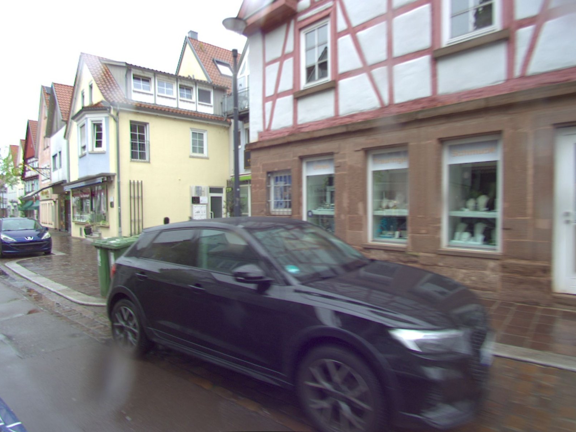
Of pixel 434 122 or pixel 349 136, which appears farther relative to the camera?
pixel 349 136

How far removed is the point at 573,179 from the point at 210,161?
55.7 feet

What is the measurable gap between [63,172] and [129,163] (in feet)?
38.0

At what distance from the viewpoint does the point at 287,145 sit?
8.02 metres

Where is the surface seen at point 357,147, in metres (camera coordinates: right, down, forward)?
(1.29, -1.25, 6.76)

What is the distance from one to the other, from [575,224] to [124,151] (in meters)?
16.6

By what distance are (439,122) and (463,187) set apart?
1.28 meters

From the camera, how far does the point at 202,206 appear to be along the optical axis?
62.8 feet

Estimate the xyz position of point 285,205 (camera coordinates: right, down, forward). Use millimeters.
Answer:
(-68, -237, 8347)

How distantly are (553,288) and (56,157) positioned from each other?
31561 mm

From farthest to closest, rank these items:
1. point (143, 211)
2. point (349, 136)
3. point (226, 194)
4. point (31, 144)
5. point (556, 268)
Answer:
point (31, 144) > point (226, 194) > point (143, 211) > point (349, 136) > point (556, 268)

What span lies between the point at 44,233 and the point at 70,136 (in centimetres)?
1172

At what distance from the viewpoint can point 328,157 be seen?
7.44m

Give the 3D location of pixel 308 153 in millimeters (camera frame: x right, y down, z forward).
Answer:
(426, -1298, 7665)

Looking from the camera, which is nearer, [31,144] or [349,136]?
[349,136]

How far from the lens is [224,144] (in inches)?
797

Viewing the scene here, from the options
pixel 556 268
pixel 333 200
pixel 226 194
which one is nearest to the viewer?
pixel 556 268

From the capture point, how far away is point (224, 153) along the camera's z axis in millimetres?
20246

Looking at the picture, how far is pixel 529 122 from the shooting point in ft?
16.7

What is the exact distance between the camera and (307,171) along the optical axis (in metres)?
7.88

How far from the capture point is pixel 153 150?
1748 cm

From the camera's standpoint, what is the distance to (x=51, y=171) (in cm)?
2813

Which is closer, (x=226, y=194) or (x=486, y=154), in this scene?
(x=486, y=154)
